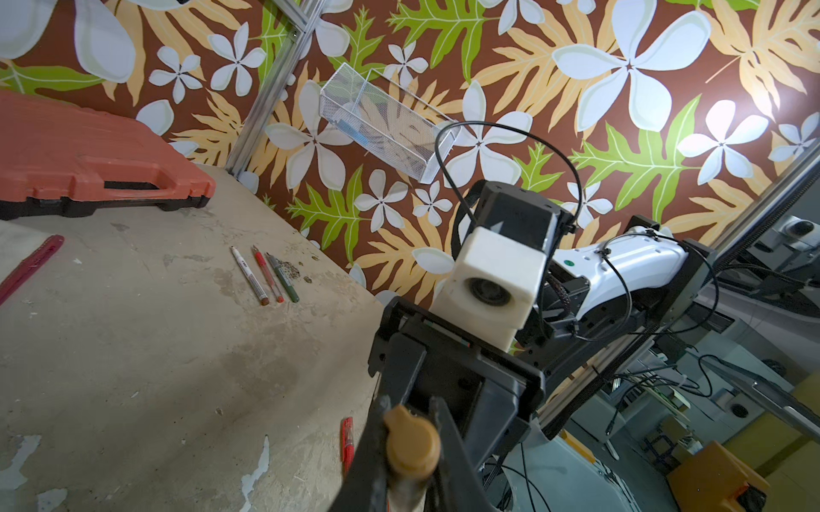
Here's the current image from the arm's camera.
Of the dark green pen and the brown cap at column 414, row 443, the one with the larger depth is the dark green pen.
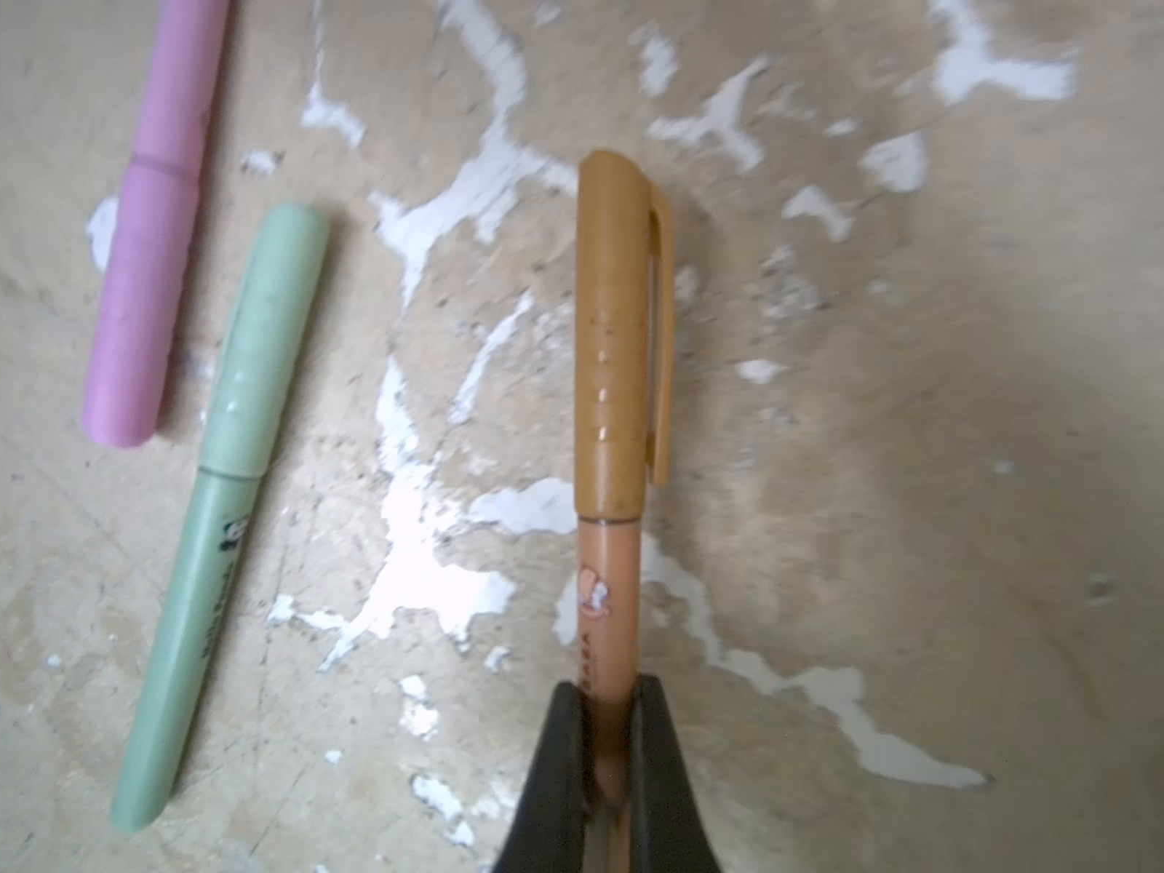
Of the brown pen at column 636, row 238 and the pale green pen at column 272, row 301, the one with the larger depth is the pale green pen.
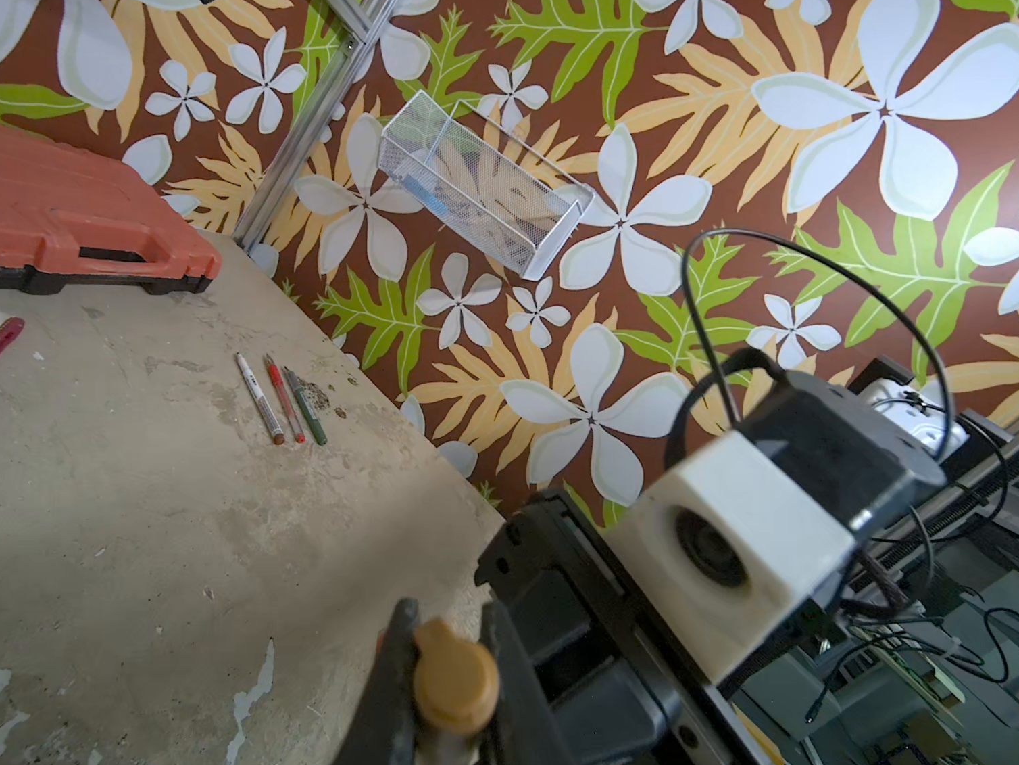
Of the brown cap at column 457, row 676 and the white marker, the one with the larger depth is the white marker.
